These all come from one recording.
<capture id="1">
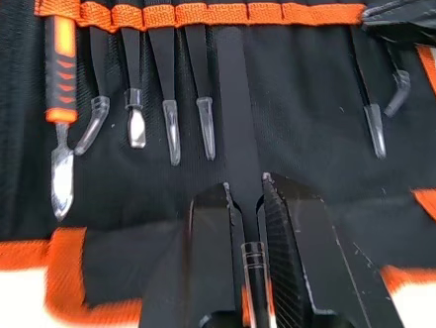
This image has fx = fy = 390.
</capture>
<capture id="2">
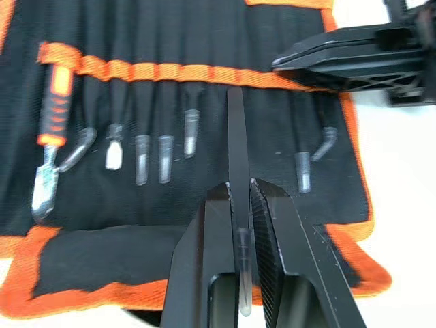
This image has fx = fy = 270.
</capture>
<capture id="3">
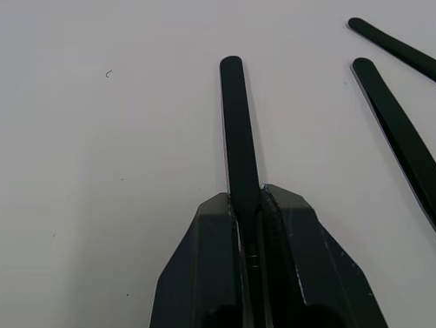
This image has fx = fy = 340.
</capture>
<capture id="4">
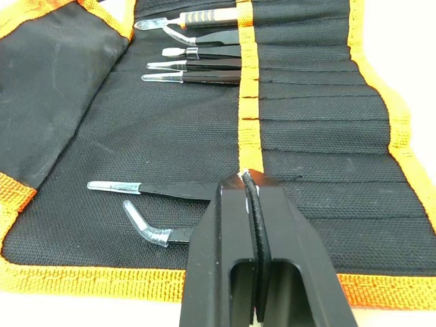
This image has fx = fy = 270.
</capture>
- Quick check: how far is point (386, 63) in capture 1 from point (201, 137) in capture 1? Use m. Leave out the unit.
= 0.096
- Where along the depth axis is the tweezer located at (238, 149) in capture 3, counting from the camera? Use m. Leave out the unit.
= 0.109
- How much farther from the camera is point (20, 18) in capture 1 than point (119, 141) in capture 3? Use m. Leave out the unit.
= 0.022
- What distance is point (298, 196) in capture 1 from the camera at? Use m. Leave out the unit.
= 0.080
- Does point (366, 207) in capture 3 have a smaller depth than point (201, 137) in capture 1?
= Yes
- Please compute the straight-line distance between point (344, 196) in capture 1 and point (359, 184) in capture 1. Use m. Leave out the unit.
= 0.009
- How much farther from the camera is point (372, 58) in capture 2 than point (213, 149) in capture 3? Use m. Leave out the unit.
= 0.030
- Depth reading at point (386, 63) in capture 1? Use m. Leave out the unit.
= 0.183
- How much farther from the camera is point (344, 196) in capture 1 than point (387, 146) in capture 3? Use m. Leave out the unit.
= 0.052
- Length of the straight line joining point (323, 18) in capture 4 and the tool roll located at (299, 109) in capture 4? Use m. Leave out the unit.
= 0.083
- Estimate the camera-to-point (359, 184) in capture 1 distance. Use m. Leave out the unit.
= 0.166
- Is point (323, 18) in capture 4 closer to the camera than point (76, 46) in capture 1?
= No
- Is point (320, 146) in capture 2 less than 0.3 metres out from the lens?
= Yes
